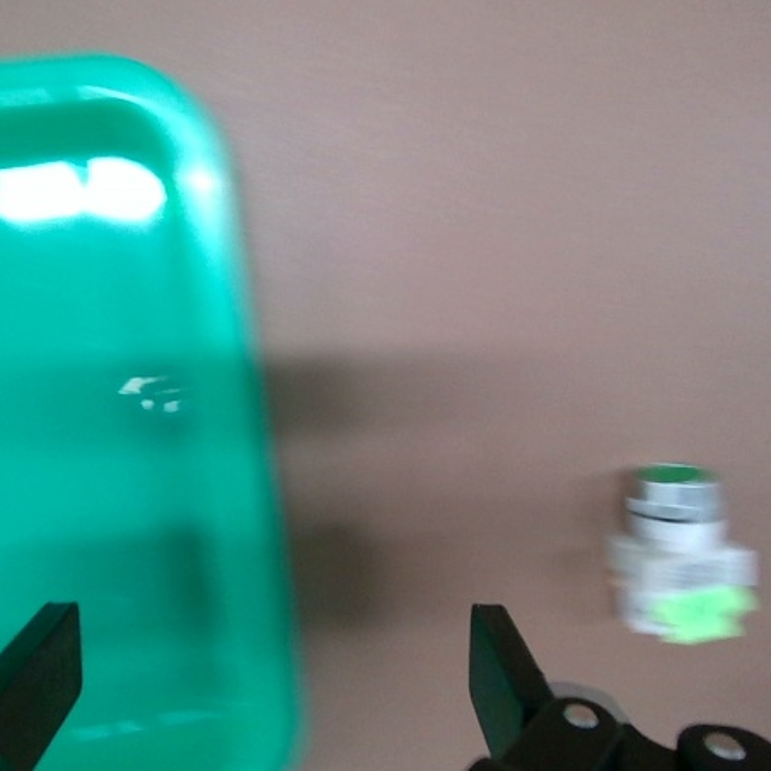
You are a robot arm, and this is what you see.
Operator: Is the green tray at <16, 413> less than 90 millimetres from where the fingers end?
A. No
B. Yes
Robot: A. No
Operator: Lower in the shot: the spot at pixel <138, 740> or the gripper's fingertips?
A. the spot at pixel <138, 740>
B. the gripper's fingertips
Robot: A. the spot at pixel <138, 740>
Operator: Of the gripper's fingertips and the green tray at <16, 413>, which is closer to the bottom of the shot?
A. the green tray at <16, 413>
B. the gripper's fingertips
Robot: B. the gripper's fingertips
